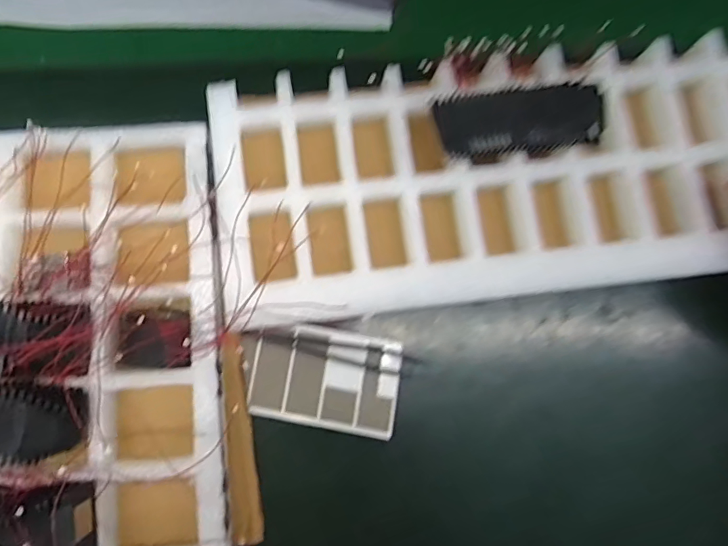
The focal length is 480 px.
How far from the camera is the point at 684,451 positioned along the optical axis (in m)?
0.35

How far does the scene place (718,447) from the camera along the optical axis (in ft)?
1.11

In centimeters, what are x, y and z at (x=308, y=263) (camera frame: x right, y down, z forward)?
(-3.5, -0.6, 28.7)

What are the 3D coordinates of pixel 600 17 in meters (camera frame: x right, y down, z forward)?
(0.469, -0.523, 1.064)

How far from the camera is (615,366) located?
1.163ft

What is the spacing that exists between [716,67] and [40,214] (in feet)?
1.38

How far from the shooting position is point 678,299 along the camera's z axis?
0.36 meters

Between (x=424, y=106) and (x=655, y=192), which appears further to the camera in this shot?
(x=655, y=192)

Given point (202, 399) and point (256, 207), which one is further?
point (256, 207)

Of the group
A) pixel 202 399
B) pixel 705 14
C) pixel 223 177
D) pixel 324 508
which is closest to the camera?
pixel 202 399

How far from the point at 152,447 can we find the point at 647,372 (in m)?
0.32

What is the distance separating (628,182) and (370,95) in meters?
0.17

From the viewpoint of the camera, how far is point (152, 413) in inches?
10.78

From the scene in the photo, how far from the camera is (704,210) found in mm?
332

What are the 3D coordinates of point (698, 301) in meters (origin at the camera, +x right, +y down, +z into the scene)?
(0.215, 0.019, 0.358)

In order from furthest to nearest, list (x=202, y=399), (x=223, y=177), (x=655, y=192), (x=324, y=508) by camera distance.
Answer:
(x=324, y=508) → (x=655, y=192) → (x=223, y=177) → (x=202, y=399)

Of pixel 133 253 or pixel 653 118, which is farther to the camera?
pixel 653 118

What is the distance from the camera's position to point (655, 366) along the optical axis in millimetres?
350

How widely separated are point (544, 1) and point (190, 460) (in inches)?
53.33

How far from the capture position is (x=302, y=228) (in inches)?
11.36

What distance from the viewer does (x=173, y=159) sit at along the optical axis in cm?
28.5

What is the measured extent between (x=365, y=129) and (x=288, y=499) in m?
0.33

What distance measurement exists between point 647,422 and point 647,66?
0.23m
